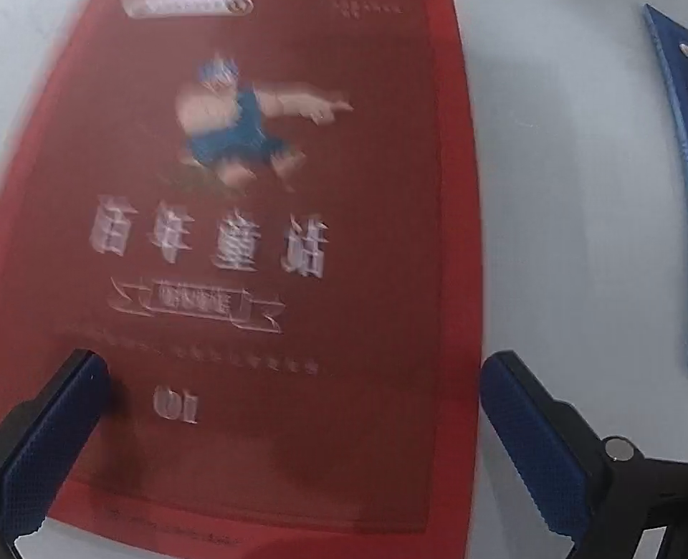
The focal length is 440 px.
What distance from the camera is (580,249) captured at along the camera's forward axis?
152 millimetres

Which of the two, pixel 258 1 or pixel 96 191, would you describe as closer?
pixel 96 191

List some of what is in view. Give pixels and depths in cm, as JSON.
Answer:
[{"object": "red book", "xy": [239, 251], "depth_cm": 12.1}, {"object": "white table", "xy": [568, 194], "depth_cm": 15.8}]

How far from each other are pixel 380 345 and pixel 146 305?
6.6 cm

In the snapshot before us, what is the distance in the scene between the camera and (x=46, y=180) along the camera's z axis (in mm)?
121

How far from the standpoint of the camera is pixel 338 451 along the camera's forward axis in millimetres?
110

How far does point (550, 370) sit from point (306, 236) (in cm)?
9.5

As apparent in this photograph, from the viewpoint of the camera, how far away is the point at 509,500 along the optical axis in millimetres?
127

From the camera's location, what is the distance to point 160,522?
10.2 centimetres

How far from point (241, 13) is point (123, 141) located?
70 mm

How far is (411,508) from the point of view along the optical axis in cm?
10.7

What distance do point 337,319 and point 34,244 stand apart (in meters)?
0.099

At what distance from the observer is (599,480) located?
0.214 ft

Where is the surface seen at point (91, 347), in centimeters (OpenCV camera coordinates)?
(-7.1, 2.1, 11.1)

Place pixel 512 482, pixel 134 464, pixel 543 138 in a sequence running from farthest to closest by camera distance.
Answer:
pixel 543 138 > pixel 512 482 > pixel 134 464

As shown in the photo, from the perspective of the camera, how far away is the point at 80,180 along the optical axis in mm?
122

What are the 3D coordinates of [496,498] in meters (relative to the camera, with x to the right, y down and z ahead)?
(0.051, 0.073, 0.127)

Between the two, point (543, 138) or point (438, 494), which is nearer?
point (438, 494)
